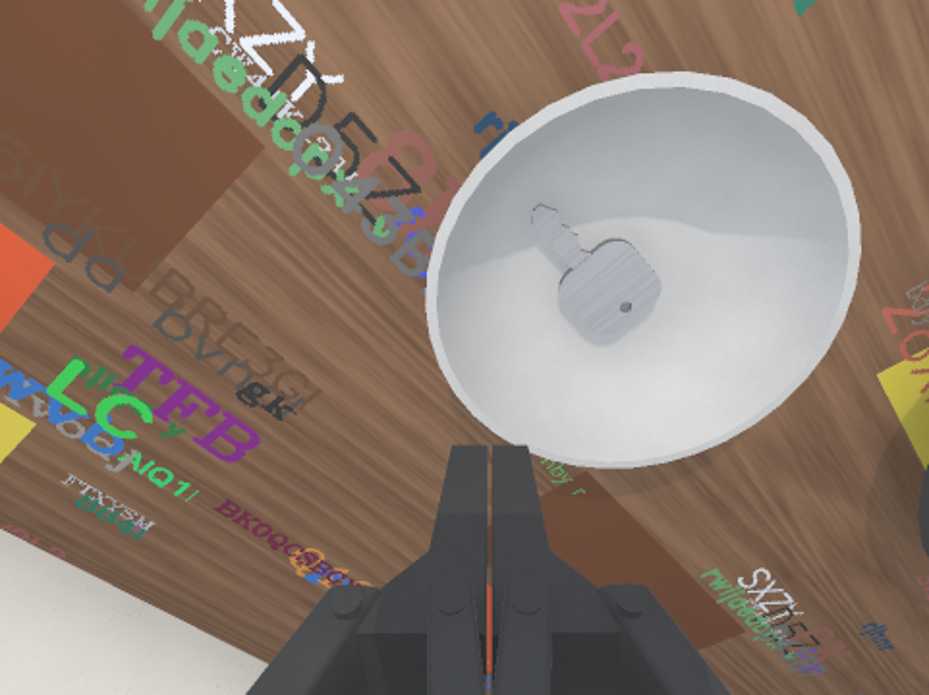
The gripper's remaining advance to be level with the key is 2.6in.
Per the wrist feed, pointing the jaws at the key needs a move up.
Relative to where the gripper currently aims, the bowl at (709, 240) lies 2.7in to the right and 1.2in up.
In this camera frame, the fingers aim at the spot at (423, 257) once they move up.
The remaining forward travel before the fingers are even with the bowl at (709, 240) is 2.8in.
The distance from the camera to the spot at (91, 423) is 7.8in.
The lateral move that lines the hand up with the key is 1.4in to the right.
